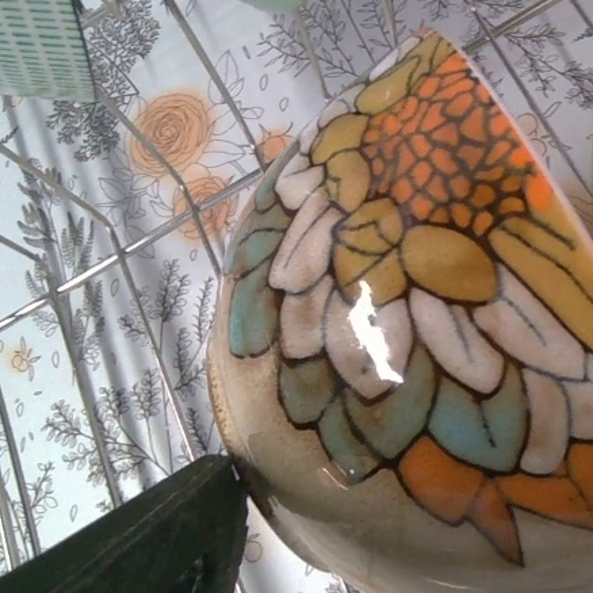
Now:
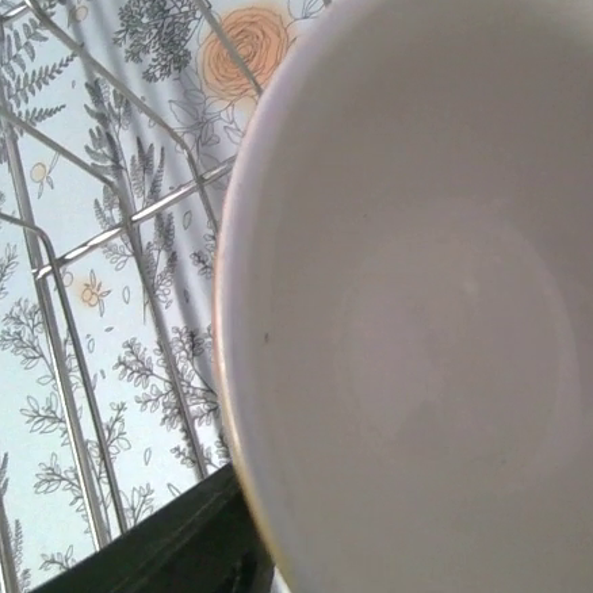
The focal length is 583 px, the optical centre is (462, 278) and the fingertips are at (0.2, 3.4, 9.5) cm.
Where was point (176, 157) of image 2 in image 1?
[104, 230]
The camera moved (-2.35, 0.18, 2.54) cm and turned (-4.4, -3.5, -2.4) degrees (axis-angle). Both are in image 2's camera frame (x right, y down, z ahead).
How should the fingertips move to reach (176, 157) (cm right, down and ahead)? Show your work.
Match in image 1: (104, 230)
Lens distortion: small
Without the rotation = (104, 230) rotated by (4.4, 3.5, 2.4) degrees = (151, 173)
Shift in x = 151 − 176 = -25 px
Pixels from centre = 151 − 462 = -311 px
Depth = (focal length × move right − pixels from centre × move ahead) / shift = (583 × (-2.35) − (-311) × 2.54) / (-25) = (-1370.05 − (-789.94)) / (-25) = -580.11 / (-25) = 23.2 cm
Right of the camera = (x − centre x) × depth / focal length = (176 − 462) × 23.2 / 583 = -11.4 cm
Down from the camera = (y − centre y) × depth / focal length = (157 − 278) × 23.2 / 583 = -4.8 cm
From the fingertips = (right, down, depth) − fingertips = (-11.4, -4.8, 23.2) − (0.2, 3.4, 9.5) = (-11.6, -8.2, 13.7) cm
Is that point where the fingertips would close? no
